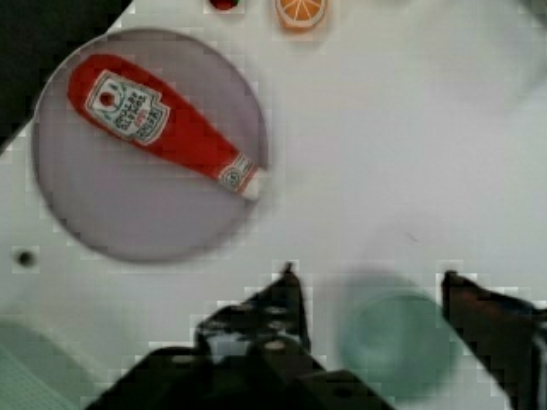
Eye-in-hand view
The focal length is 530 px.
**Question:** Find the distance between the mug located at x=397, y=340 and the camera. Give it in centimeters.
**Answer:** approximately 56.6 cm

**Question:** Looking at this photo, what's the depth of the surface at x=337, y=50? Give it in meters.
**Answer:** approximately 0.565 m

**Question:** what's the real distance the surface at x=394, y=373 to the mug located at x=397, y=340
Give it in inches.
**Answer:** approximately 1.4 in

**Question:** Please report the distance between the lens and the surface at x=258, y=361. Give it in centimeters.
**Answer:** approximately 10.5 cm

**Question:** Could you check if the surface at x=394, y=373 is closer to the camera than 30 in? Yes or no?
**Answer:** yes

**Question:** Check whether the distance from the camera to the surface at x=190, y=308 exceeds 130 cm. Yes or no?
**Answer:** no

